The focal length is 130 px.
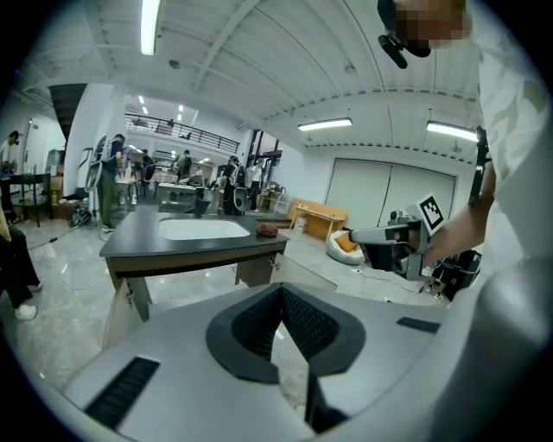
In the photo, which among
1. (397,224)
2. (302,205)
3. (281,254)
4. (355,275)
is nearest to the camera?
(397,224)

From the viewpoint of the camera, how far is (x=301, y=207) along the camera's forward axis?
3830mm

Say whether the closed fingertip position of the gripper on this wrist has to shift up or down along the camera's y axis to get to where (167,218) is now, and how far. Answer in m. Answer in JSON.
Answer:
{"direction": "up", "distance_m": 0.057}

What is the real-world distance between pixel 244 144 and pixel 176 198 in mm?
5496

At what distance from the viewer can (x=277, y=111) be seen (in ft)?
8.477

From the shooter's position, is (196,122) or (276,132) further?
(196,122)

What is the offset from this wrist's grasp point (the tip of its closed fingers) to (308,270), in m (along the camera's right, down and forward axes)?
(0.138, 0.201, 0.507)

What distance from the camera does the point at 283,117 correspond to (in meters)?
2.744

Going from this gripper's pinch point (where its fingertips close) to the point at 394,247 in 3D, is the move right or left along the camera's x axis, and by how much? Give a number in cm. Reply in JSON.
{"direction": "right", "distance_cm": 22.0}

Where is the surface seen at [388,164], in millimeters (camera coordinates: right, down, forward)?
(3096, -1559, 2884)

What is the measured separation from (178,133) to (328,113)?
250.15 inches

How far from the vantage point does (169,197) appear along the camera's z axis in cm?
215.8

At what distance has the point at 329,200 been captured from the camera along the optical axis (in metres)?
4.034

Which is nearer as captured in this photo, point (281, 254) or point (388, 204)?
point (281, 254)

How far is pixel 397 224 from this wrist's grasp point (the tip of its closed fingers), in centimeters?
26.1

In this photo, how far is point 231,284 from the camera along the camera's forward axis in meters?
1.241

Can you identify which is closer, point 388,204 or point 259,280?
point 259,280

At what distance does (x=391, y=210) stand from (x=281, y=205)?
3.575m

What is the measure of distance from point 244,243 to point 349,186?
3.998 meters

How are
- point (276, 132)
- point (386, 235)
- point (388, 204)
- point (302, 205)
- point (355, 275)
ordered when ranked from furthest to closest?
point (302, 205), point (276, 132), point (388, 204), point (355, 275), point (386, 235)

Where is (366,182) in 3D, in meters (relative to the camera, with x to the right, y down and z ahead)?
(2.563, -1.078, 3.311)

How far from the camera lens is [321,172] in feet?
13.544

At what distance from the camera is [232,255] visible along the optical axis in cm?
51.7

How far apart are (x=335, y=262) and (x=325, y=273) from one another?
592 mm

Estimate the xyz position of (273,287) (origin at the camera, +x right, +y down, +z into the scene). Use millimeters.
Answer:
(-4, 54, 97)

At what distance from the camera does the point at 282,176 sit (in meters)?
5.179

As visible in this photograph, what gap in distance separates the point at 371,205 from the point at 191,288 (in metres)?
4.231
